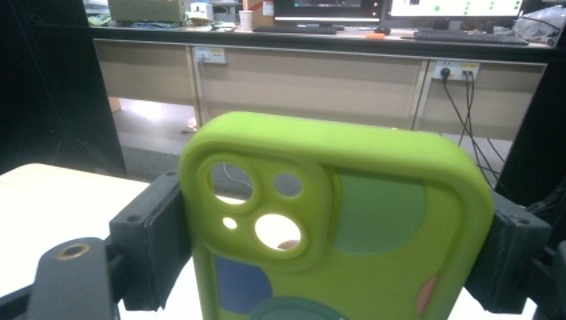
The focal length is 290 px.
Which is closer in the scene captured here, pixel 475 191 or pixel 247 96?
pixel 475 191

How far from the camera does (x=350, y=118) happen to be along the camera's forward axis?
1.548 metres

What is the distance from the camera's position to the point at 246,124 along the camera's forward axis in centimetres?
7.5

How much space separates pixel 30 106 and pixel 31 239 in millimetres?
1192

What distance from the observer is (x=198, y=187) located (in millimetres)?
79

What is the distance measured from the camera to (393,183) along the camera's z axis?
0.067 meters

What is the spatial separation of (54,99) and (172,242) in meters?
1.543

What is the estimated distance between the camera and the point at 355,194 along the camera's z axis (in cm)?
7.0

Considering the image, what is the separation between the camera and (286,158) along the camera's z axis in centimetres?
6.9

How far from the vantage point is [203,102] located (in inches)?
66.42

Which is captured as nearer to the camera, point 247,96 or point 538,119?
point 538,119

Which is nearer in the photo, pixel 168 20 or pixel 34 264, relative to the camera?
pixel 34 264

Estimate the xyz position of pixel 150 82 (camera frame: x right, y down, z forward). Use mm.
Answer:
(-777, -460, 1695)

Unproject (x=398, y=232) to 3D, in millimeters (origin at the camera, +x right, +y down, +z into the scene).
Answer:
(29, 18, 72)

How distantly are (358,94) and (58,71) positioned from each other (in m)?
1.346

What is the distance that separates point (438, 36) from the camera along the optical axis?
1175 millimetres

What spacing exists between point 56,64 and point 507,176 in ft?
6.146
